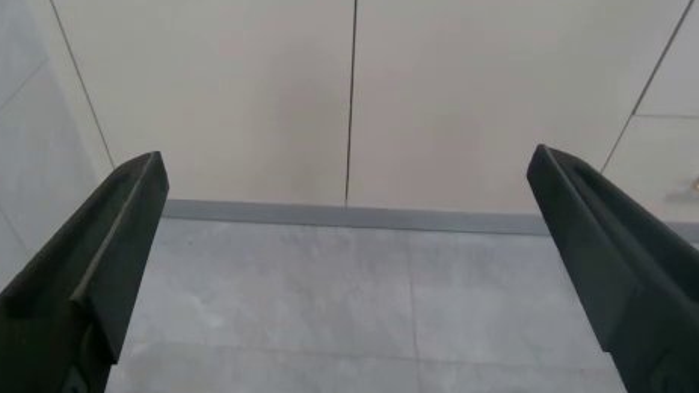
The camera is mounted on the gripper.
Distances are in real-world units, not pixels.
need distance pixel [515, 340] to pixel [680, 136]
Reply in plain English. approx 40.1 cm
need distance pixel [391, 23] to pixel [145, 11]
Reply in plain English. approx 31.4 cm
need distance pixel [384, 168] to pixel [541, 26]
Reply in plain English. approx 30.9 cm
